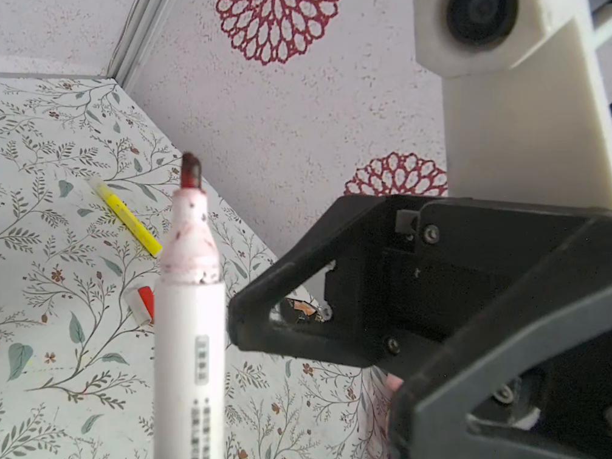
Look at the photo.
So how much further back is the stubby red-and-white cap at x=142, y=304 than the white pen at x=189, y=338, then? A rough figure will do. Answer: Roughly 340 mm
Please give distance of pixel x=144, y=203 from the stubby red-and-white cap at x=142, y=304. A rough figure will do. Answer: Roughly 169 mm
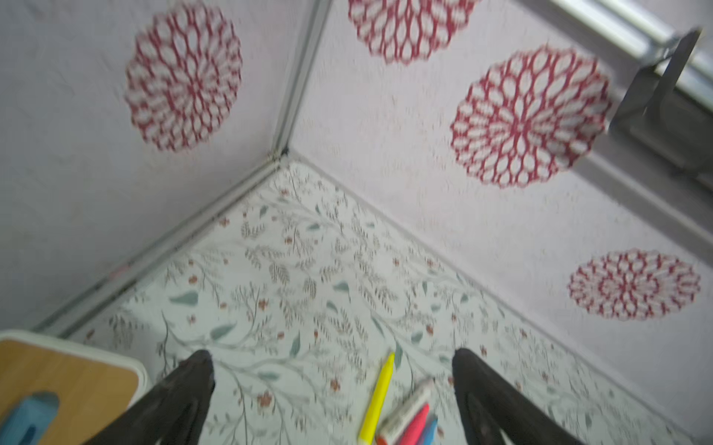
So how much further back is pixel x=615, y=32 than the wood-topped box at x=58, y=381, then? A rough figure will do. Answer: Roughly 104 mm
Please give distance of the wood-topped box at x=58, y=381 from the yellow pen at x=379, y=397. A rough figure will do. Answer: Roughly 322 mm
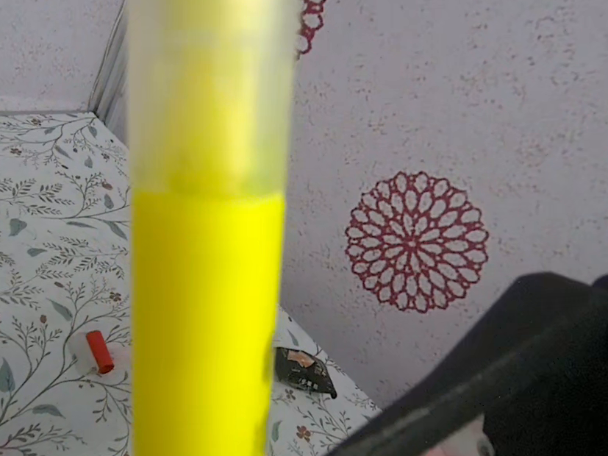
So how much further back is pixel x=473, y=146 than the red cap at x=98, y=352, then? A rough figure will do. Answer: Roughly 196 mm
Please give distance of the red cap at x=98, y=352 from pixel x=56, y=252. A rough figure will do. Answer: Roughly 141 mm
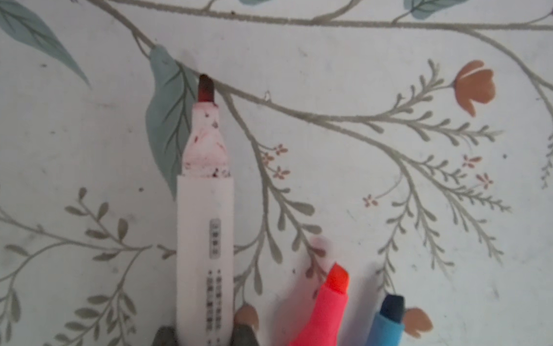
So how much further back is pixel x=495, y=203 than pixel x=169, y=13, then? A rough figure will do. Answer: Roughly 39 mm
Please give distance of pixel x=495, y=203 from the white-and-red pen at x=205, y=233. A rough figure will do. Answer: Roughly 100 mm
